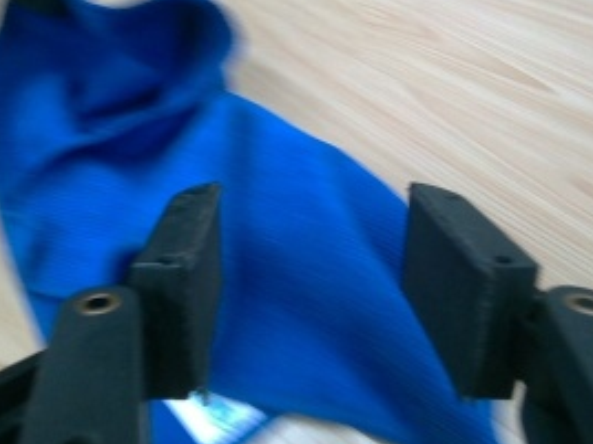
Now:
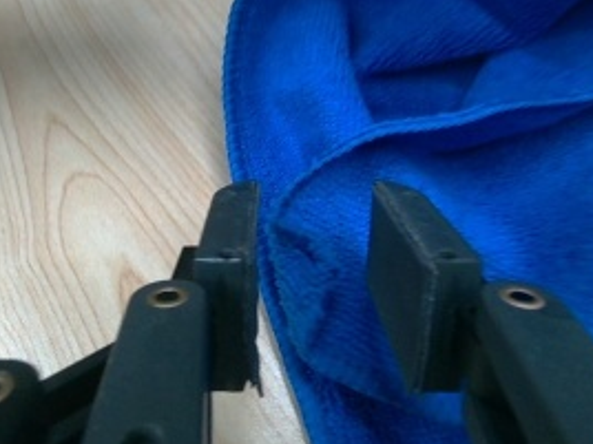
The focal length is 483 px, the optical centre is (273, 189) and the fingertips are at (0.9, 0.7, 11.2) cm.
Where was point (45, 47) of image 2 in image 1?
out of view
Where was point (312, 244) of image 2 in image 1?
[20, 219]
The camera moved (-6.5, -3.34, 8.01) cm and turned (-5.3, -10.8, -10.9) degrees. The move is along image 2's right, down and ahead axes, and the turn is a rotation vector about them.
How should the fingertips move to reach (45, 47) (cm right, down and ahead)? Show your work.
In image 1: out of view, so can't triangulate
Depth: about 20.0 cm
Right of the camera = (x - centre x) * depth / focal length = (45 - 273) * 20.0 / 483 = -9.4 cm
Down from the camera = (y - centre y) * depth / focal length = (47 - 189) * 20.0 / 483 = -5.9 cm
Offset = (right, down, depth) - fingertips = (-9.4, -5.9, 20.0) - (0.9, 0.7, 11.2) = (-10.3, -6.6, 8.8) cm
Would closing now pinch that exact spot? no
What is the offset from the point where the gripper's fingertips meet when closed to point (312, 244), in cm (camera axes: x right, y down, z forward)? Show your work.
In image 1: (20, 219)
Lens distortion: small
Without the rotation = (20, 219) rotated by (5.3, 10.8, 10.9) degrees = (129, 137)
Shift in x = 129 - 312 = -183 px
Pixels from centre = 129 - 273 = -144 px
Depth = (focal length * move right - pixels from centre * move ahead) / shift = (483 * (-6.5) - (-144) * 8.01) / (-183) = (-3139.5 - (-1153.44)) / (-183) = -1986.06 / (-183) = 10.9 cm
Right of the camera = (x - centre x) * depth / focal length = (312 - 273) * 10.9 / 483 = 0.9 cm
Down from the camera = (y - centre y) * depth / focal length = (244 - 189) * 10.9 / 483 = 1.2 cm
Offset = (right, down, depth) - fingertips = (0.9, 1.2, 10.9) - (0.9, 0.7, 11.2) = (0.0, 0.5, -0.3) cm
Would closing now pinch that exact spot? yes
